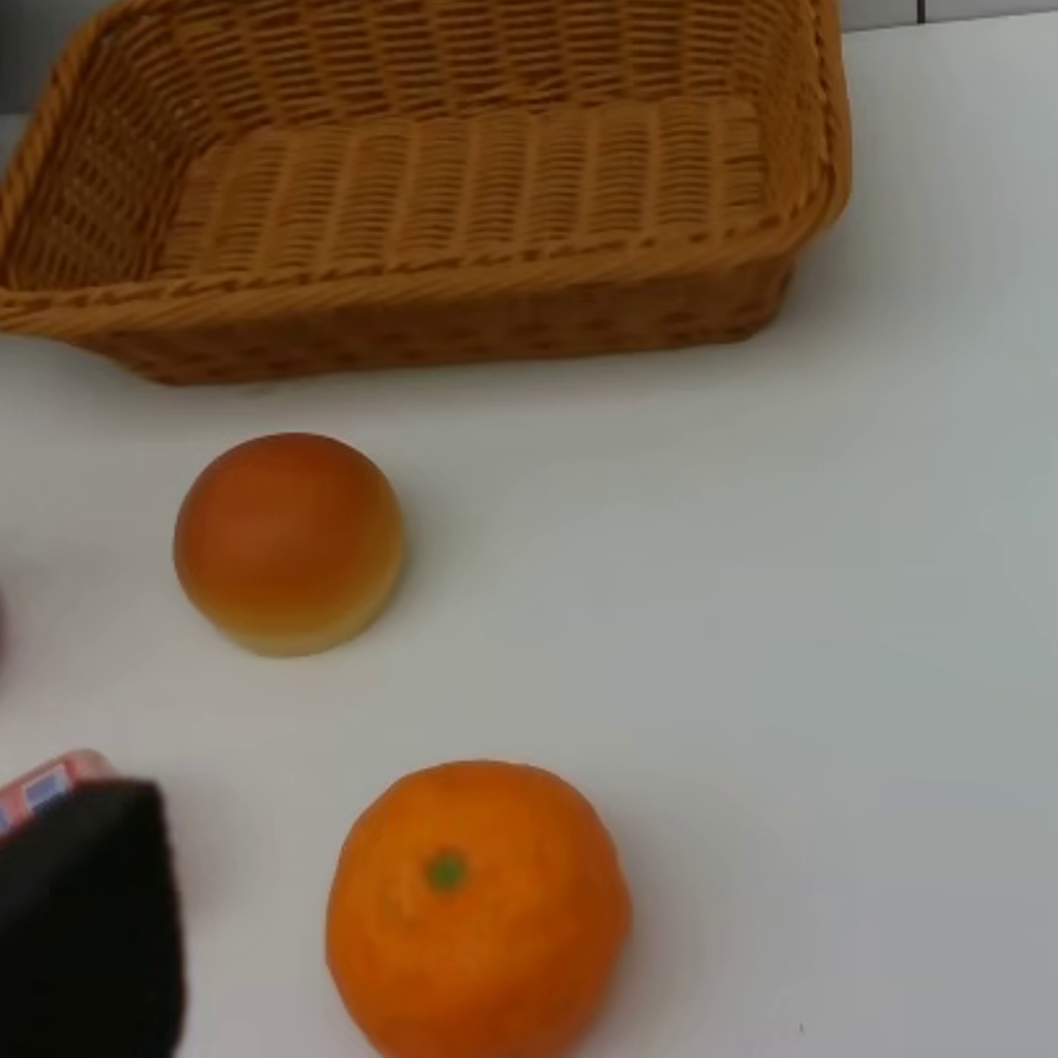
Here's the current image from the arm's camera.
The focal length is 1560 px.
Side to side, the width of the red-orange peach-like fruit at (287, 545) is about 67 millimeters.
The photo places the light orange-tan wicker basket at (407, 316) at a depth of 519 millimeters.
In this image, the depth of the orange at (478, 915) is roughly 355 millimeters.
